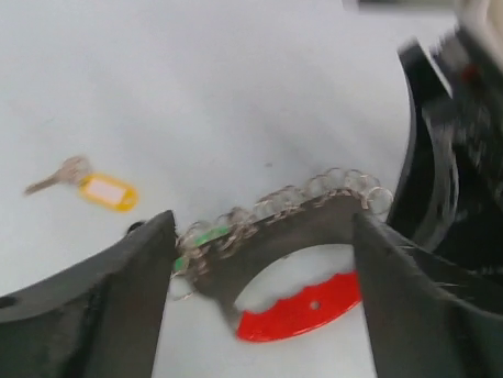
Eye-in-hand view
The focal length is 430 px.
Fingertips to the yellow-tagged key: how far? Close to 23.6cm.
